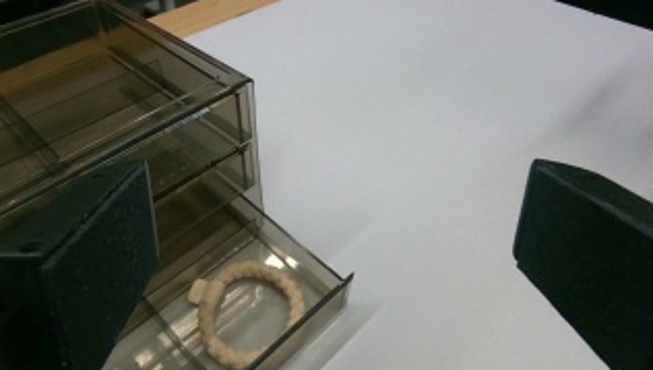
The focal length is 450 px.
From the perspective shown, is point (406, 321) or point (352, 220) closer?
point (406, 321)

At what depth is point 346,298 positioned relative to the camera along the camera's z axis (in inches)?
9.19

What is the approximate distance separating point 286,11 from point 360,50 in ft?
0.382

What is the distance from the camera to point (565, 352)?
227 mm

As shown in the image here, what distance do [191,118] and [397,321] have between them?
146 millimetres

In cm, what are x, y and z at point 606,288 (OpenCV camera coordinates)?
(4.6, 1.7, 7.6)

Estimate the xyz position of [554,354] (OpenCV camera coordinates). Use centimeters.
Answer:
(11.4, 8.5, 22.6)

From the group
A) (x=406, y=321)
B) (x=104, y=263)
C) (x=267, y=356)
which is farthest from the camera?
(x=406, y=321)

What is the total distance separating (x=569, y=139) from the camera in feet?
1.146

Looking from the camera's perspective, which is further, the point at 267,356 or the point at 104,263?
the point at 267,356

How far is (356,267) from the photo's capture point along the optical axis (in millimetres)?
259

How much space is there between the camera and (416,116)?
36.5cm

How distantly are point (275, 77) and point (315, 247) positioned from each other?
19.0 cm

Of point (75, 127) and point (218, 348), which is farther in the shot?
point (75, 127)

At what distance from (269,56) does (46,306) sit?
0.391 metres

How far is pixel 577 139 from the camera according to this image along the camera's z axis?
1.147 feet

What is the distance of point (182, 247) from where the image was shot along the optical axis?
9.29 inches

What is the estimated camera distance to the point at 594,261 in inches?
3.07

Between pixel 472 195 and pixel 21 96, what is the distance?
279 millimetres

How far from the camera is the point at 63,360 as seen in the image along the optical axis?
0.062m

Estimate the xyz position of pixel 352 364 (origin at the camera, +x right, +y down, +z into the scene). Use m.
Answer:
(0.013, 0.089, 0.218)

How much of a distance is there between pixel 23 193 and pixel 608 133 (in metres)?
0.384

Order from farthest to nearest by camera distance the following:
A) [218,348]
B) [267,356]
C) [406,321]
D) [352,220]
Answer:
[352,220], [406,321], [218,348], [267,356]
